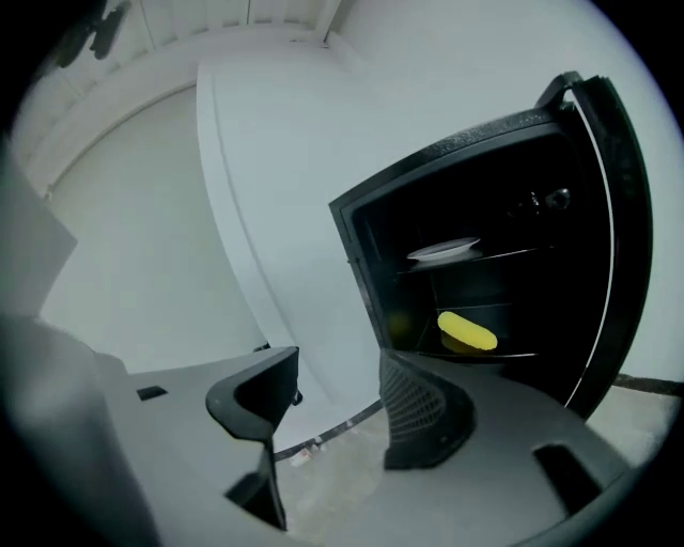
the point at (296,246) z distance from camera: 64.1 cm
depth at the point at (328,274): 68.8 cm
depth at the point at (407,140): 63.5 cm
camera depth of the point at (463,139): 12.4 cm
